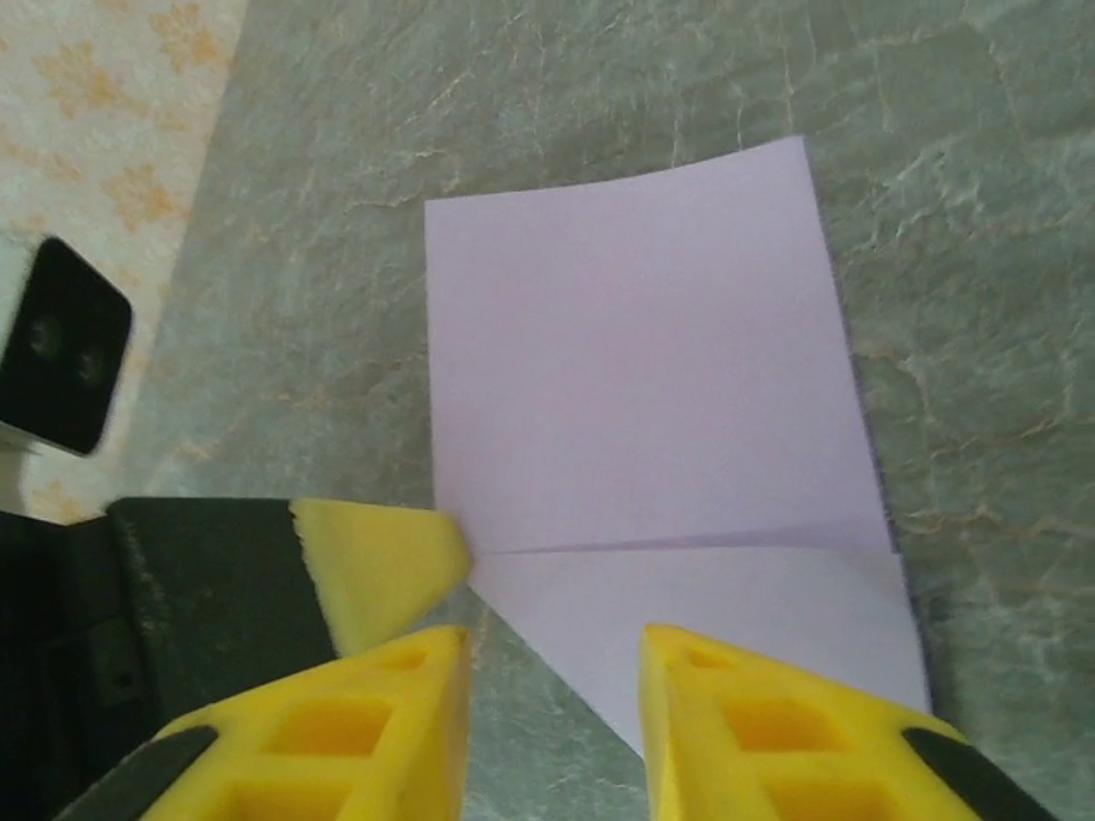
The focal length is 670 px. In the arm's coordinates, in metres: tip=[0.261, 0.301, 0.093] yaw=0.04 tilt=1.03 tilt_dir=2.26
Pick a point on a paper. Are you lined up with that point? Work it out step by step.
Paper: at (644, 385)
Where the gripper would land, going straight down: (809, 639)
Offset right in the image: about -0.040 m
Offset up in the image: about 0.068 m
Image right, in the arm's axes = (cos(yaw), sin(yaw)) = (cos(0.04), sin(0.04)) = (0.999, 0.040)
Image up, in the arm's axes = (-sin(yaw), cos(yaw)) = (-0.040, 0.999)
Move = offset right * image right + offset up * image up = -0.040 * (0.999, 0.040) + 0.068 * (-0.040, 0.999) = (-0.043, 0.066) m
Target = tip + move = (0.261, 0.301) + (-0.043, 0.066) = (0.218, 0.367) m
Distance to move = sqrt((-0.043)^2 + 0.066^2) = 0.079 m
Lined up (within 0.02 m)? 0.079 >= 0.02, so no
